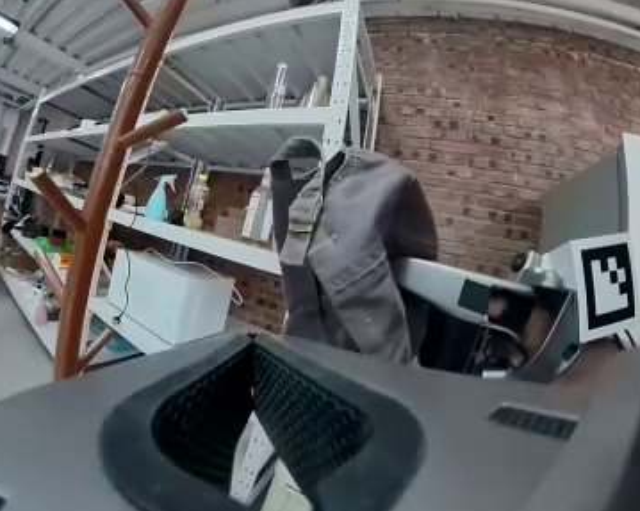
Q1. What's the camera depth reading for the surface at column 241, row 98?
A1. 53.6 inches

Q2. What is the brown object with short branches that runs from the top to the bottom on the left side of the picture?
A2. A wooden coat rack

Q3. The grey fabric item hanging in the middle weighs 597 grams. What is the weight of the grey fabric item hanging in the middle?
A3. The grey fabric item weighs 597 grams.

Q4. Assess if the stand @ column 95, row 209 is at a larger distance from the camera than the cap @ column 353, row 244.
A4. Yes

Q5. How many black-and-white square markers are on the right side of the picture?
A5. There is one black-and-white square marker.

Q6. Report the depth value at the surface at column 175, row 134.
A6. 36.5 inches

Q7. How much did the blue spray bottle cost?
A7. Can't tell from the photo

